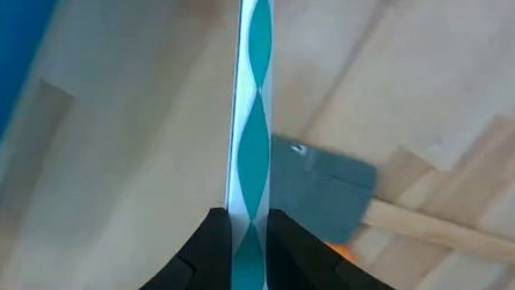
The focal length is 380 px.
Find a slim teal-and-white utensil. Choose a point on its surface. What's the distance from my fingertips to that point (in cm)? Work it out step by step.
Where the fingertips would meet: pixel (248, 225), depth ≈ 11.0 cm
Slim teal-and-white utensil: pixel (253, 86), depth ≈ 9.4 cm
Ahead = object depth − fingertip depth = 9.4 − 11.0 = -1.6 cm
Right of the fingertips ≈ 0.0 cm
Down from the fingertips ≈ -3.7 cm
Total distance = √(ahead² + right² + down²) = √((-1.6)² + 0.0² + (-3.7)²) = 4.0 cm
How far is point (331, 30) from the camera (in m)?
0.23
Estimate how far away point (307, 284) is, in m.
0.07
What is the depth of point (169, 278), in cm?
6.6
